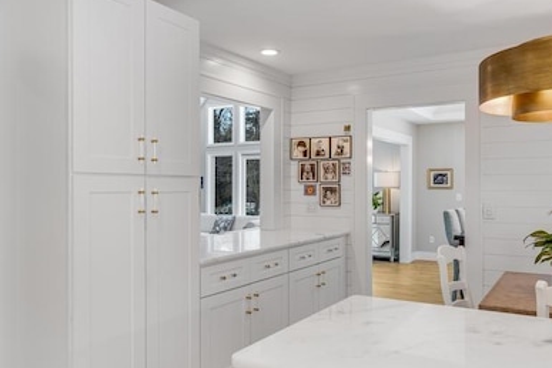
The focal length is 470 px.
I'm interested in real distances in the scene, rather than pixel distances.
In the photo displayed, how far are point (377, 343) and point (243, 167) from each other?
595 centimetres

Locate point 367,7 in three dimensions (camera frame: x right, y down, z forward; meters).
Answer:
(0.57, -1.09, 2.91)

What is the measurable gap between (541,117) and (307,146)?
8.47 ft

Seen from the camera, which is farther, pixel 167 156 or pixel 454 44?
pixel 454 44

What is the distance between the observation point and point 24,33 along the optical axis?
2.29 meters

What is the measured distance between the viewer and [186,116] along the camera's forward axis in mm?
2708

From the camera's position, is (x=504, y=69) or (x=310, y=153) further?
(x=310, y=153)

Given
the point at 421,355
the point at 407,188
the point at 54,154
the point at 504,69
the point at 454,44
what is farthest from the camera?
the point at 407,188

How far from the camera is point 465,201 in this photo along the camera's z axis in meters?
3.75

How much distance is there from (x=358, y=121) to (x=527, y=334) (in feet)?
10.4

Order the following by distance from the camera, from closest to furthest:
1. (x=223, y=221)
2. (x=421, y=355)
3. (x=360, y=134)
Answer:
(x=421, y=355)
(x=360, y=134)
(x=223, y=221)

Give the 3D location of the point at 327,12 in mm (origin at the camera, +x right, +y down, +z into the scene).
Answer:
(332, -1088, 3002)

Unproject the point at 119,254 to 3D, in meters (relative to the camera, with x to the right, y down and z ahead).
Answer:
(-0.73, 0.33, 2.30)

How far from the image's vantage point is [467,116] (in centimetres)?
374

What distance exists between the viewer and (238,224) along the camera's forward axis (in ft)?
21.1

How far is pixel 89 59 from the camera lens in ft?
7.18

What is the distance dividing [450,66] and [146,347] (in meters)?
3.08

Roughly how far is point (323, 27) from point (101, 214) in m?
1.96

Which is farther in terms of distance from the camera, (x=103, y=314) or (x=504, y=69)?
(x=103, y=314)

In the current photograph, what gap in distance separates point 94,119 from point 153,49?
53 centimetres

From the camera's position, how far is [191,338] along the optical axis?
2713 mm

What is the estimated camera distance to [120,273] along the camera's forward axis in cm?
231

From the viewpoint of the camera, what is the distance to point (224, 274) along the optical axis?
298 cm
